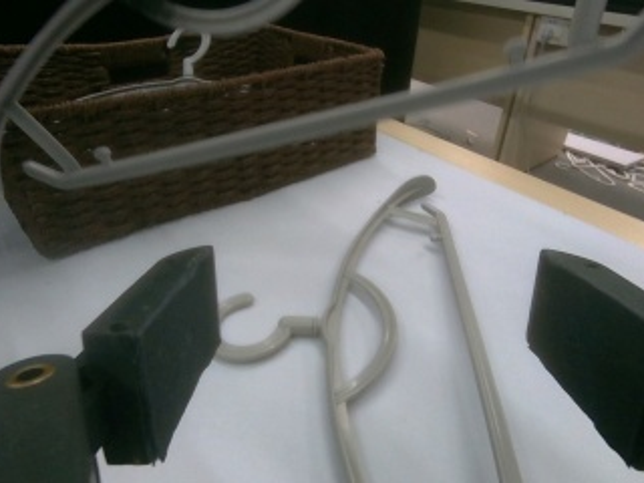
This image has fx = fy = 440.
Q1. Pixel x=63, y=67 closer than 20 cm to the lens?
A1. No

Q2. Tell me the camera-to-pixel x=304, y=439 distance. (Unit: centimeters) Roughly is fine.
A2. 24

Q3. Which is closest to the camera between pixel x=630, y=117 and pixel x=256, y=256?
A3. pixel x=256, y=256

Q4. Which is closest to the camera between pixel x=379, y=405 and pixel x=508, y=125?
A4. pixel x=379, y=405

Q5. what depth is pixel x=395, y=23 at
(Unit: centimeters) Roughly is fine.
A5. 93

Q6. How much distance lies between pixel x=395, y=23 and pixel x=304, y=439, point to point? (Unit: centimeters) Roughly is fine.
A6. 92

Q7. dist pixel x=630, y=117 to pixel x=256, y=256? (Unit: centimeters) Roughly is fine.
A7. 158

